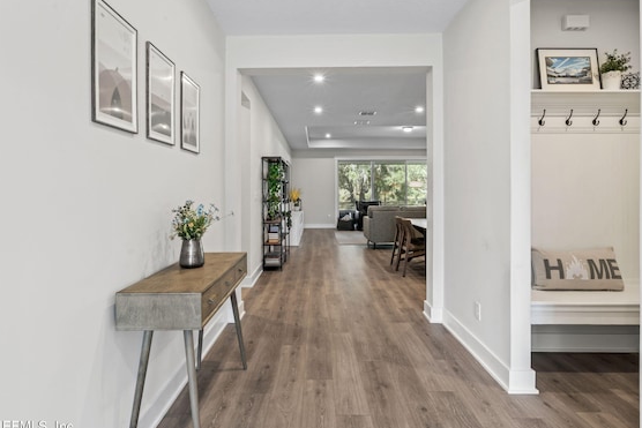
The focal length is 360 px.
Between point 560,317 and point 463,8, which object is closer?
point 560,317

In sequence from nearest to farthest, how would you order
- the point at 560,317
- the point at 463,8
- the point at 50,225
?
the point at 50,225, the point at 560,317, the point at 463,8

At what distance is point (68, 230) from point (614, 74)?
129 inches

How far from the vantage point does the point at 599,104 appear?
262 centimetres

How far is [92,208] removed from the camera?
1.29 meters

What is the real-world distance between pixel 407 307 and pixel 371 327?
0.70 meters

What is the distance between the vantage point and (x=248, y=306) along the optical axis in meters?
3.72

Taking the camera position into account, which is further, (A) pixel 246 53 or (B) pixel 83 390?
(A) pixel 246 53

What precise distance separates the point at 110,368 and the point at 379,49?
3.09 metres

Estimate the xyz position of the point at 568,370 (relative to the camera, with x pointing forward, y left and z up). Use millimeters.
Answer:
(2389, -1618, -1023)

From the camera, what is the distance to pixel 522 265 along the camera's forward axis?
211 centimetres

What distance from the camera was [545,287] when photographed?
2543 millimetres

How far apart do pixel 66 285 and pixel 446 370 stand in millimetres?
2214

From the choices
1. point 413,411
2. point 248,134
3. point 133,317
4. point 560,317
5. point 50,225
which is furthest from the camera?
point 248,134

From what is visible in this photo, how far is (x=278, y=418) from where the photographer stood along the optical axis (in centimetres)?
187

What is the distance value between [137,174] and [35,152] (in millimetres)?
617

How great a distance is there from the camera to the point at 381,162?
11594 millimetres

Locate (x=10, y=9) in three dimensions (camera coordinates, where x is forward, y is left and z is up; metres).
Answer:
(0.93, 0.83, 0.55)

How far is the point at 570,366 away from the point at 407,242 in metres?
2.78

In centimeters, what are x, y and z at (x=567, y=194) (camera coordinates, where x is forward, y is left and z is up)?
(271, -185, 15)

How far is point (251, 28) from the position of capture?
10.0ft

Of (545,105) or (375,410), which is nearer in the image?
(375,410)

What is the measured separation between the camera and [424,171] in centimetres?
1155
